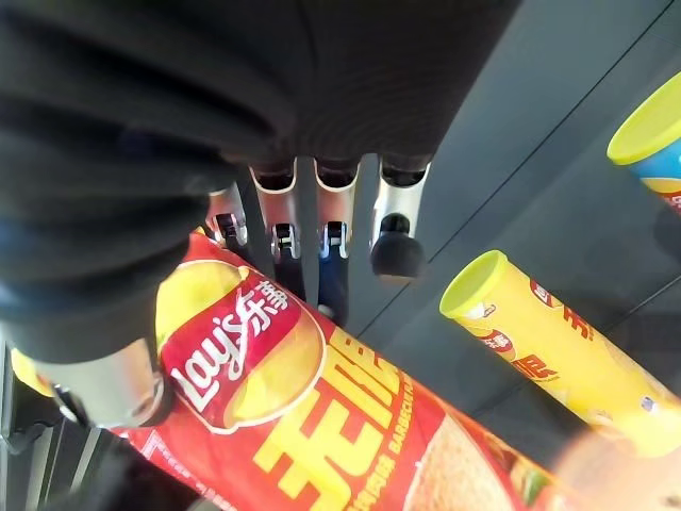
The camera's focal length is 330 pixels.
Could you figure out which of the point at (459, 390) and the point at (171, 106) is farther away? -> point at (459, 390)
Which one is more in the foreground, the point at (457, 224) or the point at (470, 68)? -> point at (470, 68)
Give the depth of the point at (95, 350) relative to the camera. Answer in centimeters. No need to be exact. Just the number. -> 8
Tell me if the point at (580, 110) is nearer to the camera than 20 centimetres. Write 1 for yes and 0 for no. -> 0
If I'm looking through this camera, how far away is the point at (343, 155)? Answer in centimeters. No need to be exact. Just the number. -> 8
